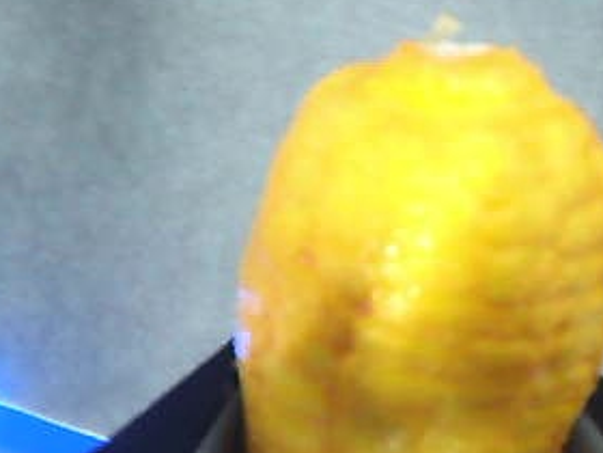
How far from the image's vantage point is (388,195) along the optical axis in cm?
9.0

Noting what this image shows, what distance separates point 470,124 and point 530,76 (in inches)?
0.47

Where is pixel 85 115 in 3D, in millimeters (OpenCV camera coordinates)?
(-72, -37, 332)

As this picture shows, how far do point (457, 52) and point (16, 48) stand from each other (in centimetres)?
26.1

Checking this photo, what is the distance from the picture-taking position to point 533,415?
0.10 metres

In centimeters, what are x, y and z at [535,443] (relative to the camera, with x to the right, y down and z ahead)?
(2.4, 2.2, 9.8)

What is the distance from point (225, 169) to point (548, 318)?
0.24m

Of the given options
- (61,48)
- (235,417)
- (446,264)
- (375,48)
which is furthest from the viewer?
(61,48)

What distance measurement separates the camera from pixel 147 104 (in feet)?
1.07

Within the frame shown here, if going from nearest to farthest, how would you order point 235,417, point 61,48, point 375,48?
point 235,417 → point 375,48 → point 61,48

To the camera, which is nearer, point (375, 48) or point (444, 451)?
point (444, 451)

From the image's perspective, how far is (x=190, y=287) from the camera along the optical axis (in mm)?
334

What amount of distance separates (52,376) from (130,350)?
0.03 m

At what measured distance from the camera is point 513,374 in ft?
0.30

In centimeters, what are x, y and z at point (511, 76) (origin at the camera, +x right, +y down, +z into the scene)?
(2.1, -1.5, 9.7)

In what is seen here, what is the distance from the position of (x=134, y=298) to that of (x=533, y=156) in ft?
0.86

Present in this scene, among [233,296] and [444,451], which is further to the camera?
[233,296]

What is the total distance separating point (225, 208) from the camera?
32.7 centimetres

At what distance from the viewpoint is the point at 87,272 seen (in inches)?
13.39

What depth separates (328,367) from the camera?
93 millimetres

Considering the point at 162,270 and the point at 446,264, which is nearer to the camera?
the point at 446,264

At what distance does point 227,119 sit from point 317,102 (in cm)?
22.4

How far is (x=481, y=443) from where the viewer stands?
9.5 centimetres
